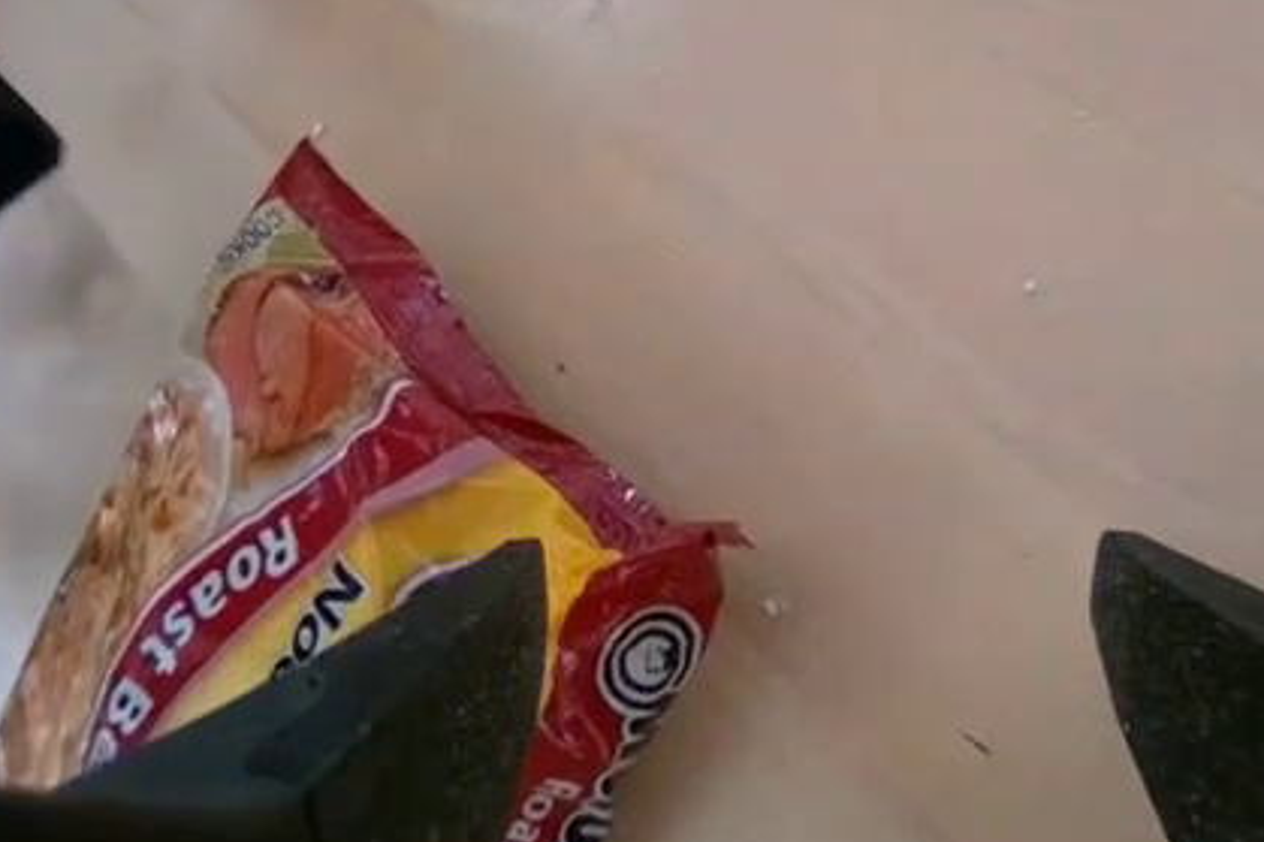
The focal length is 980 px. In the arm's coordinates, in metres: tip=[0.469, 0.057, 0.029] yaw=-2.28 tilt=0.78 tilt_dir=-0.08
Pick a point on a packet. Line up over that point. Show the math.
Packet: pixel (342, 457)
Where the gripper would land: (926, 601)
Gap right in the picture ~ -0.082 m
Gap up in the picture ~ 0.022 m
Picture right, in the arm's axes = (cos(yaw), sin(yaw)) = (cos(-2.28), sin(-2.28)) = (-0.651, -0.759)
Picture up, in the arm's axes = (-sin(yaw), cos(yaw)) = (0.759, -0.651)
Move = gap right * picture right + gap up * picture up = -0.082 * (-0.651, -0.759) + 0.022 * (0.759, -0.651) = (0.070, 0.048) m
Goal = tip + move = (0.469, 0.057) + (0.070, 0.048) = (0.539, 0.105) m
Distance to move = sqrt(0.070**2 + 0.048**2) = 0.085 m
Already lined up (within 0.02 m)? 0.085 >= 0.02, so no
